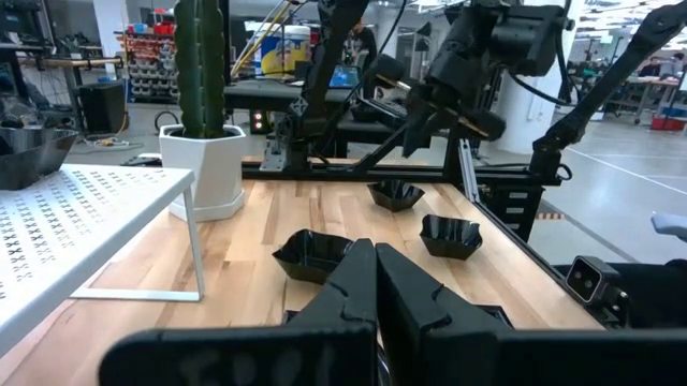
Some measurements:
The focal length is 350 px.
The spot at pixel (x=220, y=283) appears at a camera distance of 462 mm.
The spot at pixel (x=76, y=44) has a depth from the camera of 3747 mm.
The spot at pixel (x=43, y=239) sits 229 mm from the camera.
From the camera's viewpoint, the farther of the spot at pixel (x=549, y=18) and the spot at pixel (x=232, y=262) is the spot at pixel (x=232, y=262).
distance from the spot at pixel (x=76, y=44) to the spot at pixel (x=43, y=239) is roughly 4768 mm
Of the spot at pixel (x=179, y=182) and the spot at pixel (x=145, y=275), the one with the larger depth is the spot at pixel (x=145, y=275).
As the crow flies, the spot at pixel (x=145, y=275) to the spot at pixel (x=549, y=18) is 592 mm.
